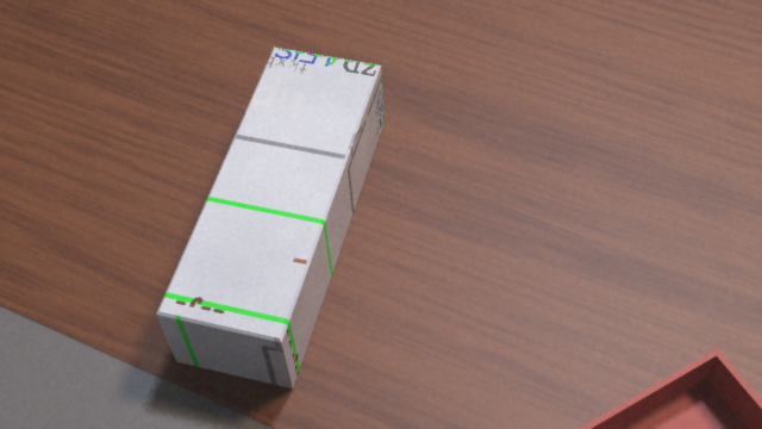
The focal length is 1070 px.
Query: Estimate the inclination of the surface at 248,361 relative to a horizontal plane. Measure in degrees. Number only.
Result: 90
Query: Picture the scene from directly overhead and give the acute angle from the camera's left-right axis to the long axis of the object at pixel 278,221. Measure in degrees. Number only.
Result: 75
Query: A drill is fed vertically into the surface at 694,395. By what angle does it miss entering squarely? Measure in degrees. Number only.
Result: 1
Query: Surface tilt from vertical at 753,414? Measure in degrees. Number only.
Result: 0
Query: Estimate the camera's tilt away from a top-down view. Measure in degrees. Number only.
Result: 35
